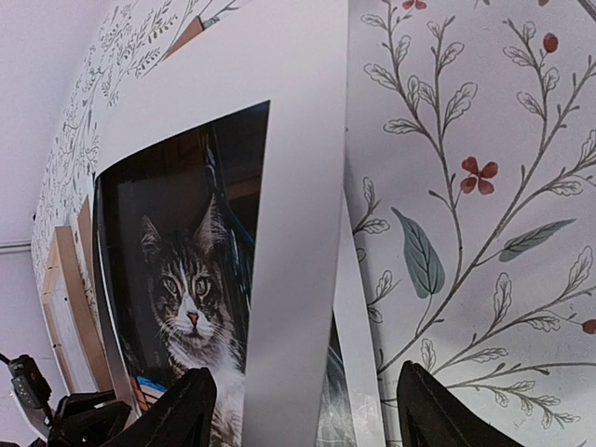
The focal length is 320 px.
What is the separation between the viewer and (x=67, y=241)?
0.357 meters

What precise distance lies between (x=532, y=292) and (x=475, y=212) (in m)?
0.035

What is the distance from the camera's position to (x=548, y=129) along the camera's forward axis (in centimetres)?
8.0

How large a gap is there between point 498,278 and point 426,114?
64mm

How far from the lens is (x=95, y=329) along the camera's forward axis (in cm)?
33.4

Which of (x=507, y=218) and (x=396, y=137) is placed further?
(x=396, y=137)

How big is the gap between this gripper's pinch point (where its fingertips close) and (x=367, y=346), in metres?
0.039

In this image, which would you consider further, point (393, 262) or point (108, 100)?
point (108, 100)

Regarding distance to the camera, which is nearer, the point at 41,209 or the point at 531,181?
the point at 531,181

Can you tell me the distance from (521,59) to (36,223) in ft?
2.950

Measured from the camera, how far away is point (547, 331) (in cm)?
8.3

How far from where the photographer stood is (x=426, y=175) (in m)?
0.107

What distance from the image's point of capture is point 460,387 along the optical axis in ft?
0.331

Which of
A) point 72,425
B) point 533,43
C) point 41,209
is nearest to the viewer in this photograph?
point 533,43

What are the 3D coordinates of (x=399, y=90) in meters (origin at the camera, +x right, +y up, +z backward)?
(0.038, 0.050, -0.110)

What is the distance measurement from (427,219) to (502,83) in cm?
5.7

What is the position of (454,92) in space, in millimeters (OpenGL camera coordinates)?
(55, 46, -98)

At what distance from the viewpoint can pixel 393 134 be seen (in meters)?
0.113

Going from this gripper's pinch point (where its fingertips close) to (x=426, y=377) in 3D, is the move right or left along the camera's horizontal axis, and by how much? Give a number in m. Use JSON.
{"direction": "right", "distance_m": 0.035}

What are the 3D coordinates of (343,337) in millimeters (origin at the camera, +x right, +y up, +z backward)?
(18, -49, -128)

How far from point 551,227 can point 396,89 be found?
75 millimetres

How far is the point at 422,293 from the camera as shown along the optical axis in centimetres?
11.0

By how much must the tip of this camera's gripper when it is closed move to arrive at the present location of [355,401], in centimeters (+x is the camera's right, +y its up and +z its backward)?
(2.4, -2.9, -3.3)

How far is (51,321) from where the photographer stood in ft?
1.702

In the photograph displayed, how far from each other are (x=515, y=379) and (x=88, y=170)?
406 millimetres

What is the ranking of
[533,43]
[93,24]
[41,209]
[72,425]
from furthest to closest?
1. [41,209]
2. [93,24]
3. [72,425]
4. [533,43]

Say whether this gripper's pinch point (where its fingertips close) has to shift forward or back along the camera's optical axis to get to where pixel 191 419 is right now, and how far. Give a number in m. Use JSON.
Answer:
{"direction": "back", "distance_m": 0.019}
